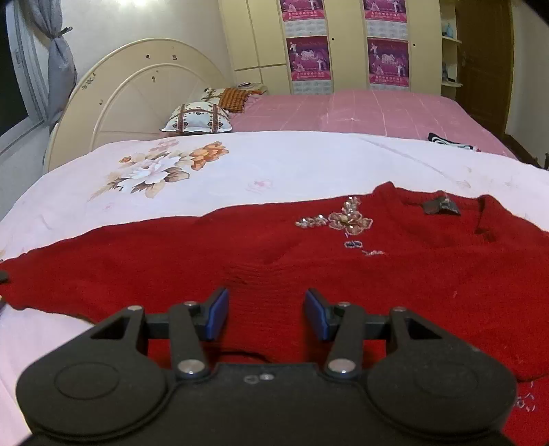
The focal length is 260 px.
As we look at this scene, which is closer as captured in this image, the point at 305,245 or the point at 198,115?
the point at 305,245

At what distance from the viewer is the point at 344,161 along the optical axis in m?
0.311

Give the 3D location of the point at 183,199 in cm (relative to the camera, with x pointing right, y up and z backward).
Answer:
(-10.5, 4.2, -29.8)

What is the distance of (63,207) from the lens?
35.4cm

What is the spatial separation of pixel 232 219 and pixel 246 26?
2.492 m

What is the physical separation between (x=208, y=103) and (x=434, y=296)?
149.6 centimetres

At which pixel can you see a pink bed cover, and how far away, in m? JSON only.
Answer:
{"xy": [360, 106], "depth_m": 1.180}

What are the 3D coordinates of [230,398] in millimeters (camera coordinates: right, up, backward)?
(-8, -36, -47)

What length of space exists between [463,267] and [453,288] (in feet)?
0.070

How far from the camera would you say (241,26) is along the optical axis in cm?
180.9

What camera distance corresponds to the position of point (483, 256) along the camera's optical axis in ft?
0.473

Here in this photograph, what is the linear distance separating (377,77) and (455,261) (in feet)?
7.828

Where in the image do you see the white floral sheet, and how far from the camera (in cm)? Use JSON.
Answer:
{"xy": [240, 165], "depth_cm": 34.1}

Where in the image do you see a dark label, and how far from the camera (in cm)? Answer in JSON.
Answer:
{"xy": [441, 207], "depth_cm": 20.9}

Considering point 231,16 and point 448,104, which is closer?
point 448,104

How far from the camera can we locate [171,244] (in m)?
0.205

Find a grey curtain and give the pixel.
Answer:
(61, 69)

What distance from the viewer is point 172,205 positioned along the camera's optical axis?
0.293 m

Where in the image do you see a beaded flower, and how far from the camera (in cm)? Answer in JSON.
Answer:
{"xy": [350, 220], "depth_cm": 22.2}

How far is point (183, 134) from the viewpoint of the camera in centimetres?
120.1

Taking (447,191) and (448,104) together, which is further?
(448,104)

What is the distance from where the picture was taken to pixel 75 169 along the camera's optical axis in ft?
1.579

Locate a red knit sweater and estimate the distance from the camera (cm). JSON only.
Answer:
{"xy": [308, 268], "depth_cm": 15.6}
